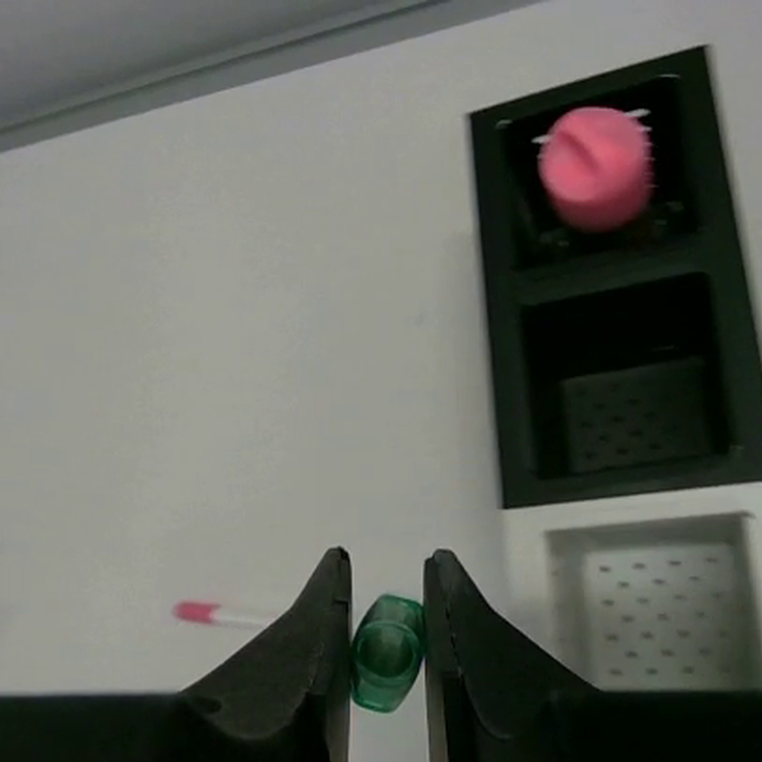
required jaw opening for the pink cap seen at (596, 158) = 43 mm
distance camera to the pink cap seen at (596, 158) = 286 mm
